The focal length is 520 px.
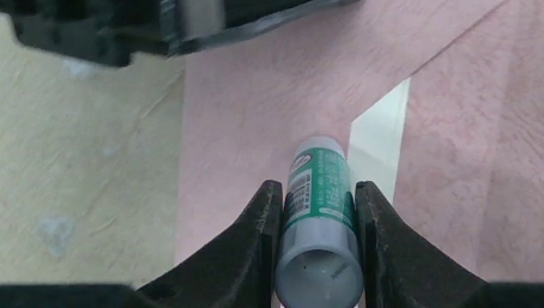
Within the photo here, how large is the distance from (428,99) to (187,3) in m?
0.114

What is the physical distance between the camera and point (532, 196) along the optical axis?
174 mm

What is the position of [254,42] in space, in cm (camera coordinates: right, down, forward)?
(-0.6, -3.9, 18.0)

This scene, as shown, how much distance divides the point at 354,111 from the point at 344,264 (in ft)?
0.259

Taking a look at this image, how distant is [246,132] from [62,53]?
8.4cm

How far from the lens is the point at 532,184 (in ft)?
0.569

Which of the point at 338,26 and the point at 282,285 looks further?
the point at 338,26

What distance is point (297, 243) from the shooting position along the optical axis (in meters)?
0.112

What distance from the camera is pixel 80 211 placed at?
207 millimetres

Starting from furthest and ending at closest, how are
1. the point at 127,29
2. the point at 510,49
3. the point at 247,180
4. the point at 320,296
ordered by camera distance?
the point at 247,180
the point at 510,49
the point at 320,296
the point at 127,29

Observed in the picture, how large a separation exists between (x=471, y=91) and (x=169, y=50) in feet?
0.392

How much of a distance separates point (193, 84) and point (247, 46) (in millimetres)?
24

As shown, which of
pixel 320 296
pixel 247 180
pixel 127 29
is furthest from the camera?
pixel 247 180

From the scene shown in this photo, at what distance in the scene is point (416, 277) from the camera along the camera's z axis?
0.089m

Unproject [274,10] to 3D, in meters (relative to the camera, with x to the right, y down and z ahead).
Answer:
(0.001, -0.037, 0.133)

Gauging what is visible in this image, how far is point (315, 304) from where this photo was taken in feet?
0.370

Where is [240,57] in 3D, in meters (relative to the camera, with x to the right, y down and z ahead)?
(-0.011, -0.034, 0.182)

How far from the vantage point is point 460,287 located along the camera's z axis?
0.276ft

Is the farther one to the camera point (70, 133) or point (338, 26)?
point (70, 133)

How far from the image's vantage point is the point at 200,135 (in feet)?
0.627

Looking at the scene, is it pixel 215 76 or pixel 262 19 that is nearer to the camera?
pixel 262 19

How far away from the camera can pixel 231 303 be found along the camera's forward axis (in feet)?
0.267

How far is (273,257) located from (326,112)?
75 millimetres
